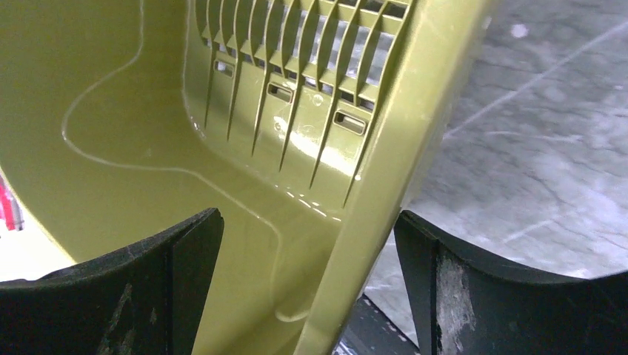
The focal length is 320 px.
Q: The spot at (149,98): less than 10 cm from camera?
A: No
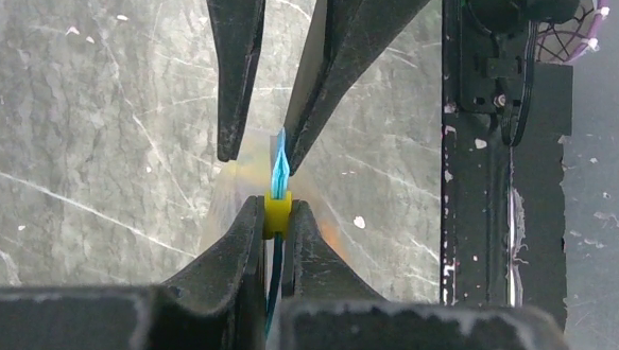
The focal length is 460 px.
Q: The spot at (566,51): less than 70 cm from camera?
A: Yes
